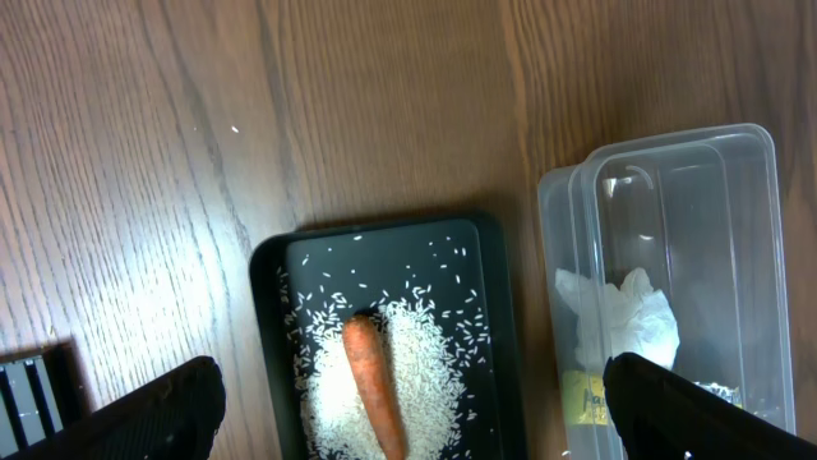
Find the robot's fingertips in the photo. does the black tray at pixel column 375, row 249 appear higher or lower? In the photo, the black tray at pixel column 375, row 249 appears higher than the robot's fingertips.
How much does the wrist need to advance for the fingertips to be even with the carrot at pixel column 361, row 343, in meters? Roughly 0.177 m ahead of the tips.
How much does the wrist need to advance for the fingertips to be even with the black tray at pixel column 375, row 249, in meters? Roughly 0.225 m ahead of the tips.
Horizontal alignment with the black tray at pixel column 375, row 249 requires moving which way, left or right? Going by the photo, left.
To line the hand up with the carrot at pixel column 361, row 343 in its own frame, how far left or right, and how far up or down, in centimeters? Go 3.7 cm to the left and 14.5 cm down.
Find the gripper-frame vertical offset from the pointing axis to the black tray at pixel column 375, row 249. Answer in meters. You'd move 0.090 m down.
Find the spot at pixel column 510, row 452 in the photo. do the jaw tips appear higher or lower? The jaw tips are higher in the photo.
